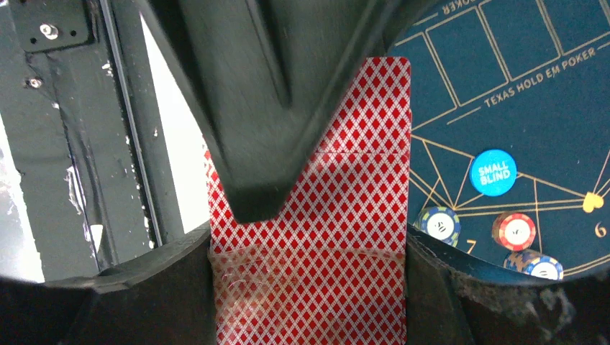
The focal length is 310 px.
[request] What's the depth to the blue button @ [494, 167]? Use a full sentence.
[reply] The blue button @ [494, 167] is at a depth of 33.4 centimetres.
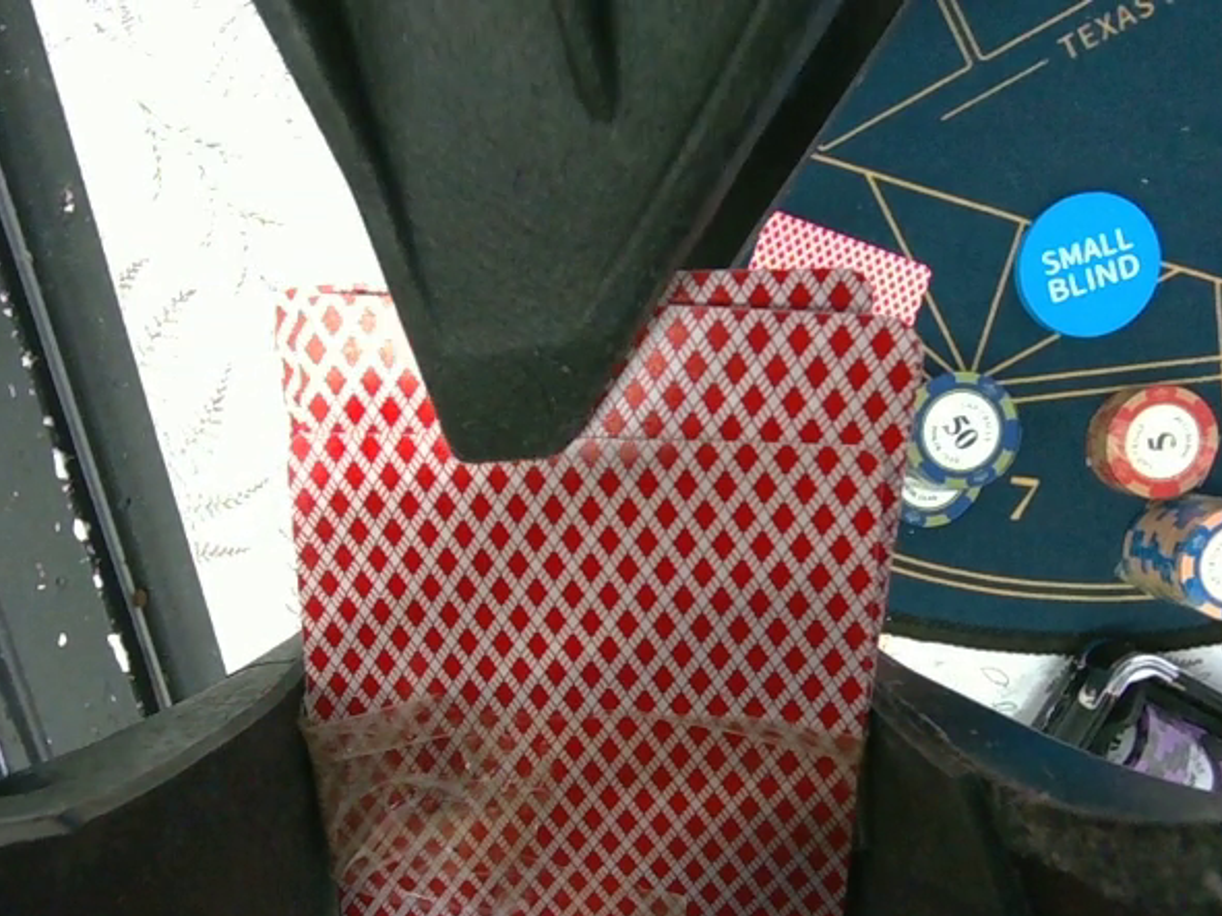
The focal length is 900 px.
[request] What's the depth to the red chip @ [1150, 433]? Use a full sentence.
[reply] The red chip @ [1150, 433] is at a depth of 31.5 centimetres.
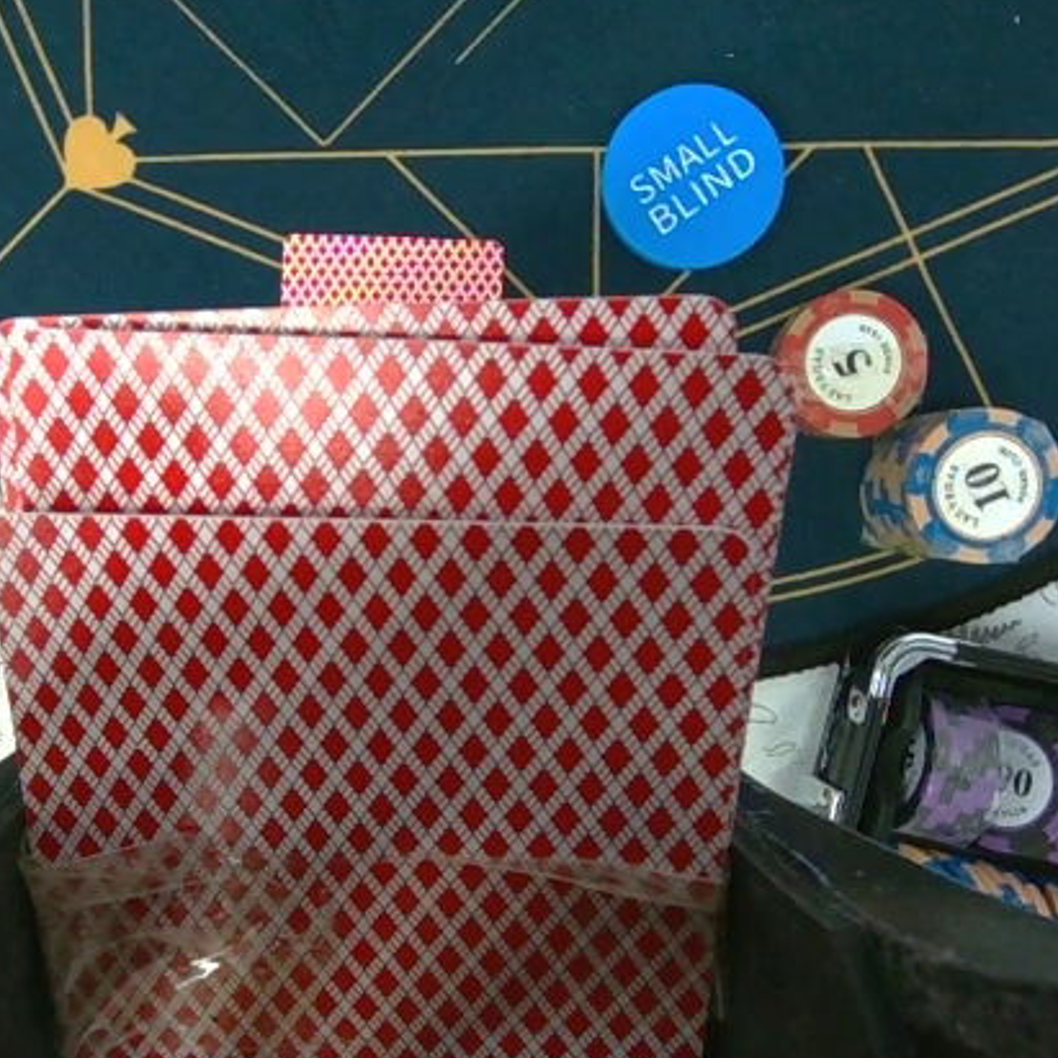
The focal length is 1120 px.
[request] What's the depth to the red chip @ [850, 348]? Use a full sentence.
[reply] The red chip @ [850, 348] is at a depth of 30.3 centimetres.
